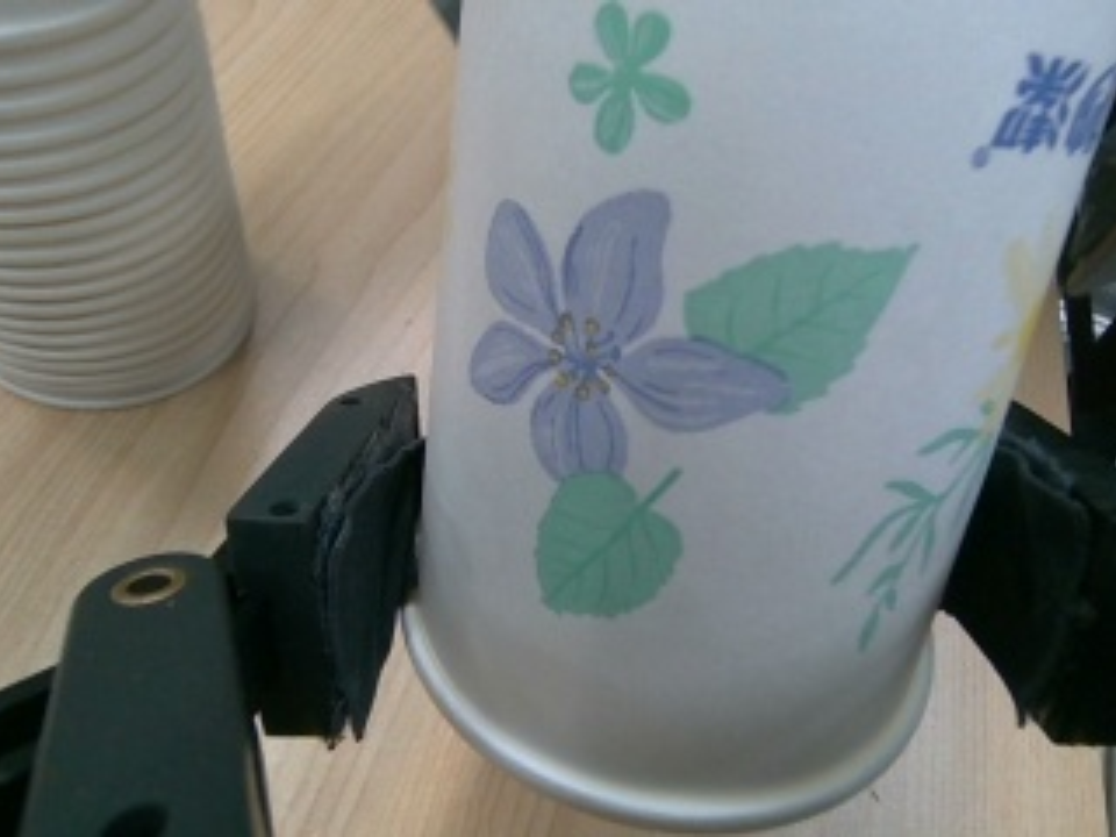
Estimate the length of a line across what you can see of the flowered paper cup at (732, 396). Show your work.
Real size: about 5.5 cm
Edge pixels: (437, 368), (999, 422)
Size in the image = sqrt((999 - 437)^2 + (422 - 368)^2) = 565 px
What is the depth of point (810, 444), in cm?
6.4
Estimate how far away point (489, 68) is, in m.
0.062
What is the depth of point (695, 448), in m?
0.065
